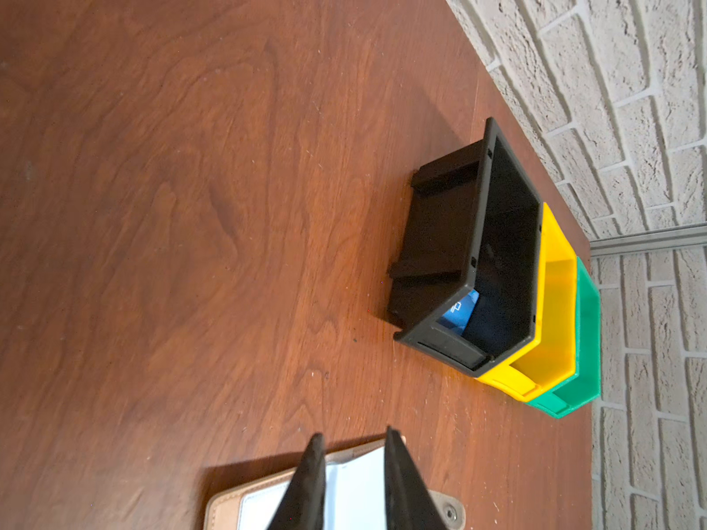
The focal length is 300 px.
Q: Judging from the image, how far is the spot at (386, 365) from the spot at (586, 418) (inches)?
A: 25.9
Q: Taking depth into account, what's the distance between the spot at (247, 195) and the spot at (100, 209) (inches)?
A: 2.9
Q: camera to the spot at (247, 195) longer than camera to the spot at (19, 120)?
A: Yep
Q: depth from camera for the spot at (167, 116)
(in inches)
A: 6.5
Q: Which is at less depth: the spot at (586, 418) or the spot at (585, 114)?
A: spot at (585, 114)
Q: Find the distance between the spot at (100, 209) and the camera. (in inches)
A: 5.6
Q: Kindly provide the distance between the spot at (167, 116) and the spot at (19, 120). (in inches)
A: 2.3
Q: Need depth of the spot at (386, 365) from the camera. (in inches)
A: 10.0
